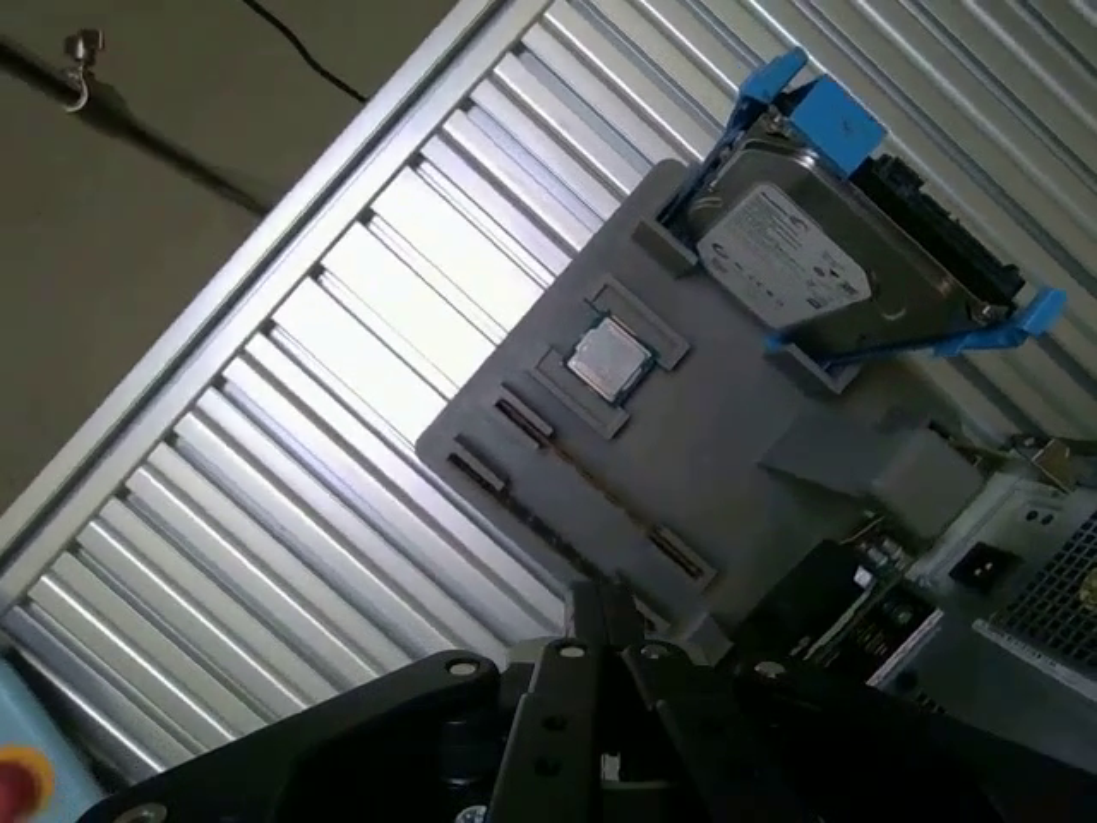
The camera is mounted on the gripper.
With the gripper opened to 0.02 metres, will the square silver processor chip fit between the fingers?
No

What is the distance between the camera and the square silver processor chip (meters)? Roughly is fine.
0.34

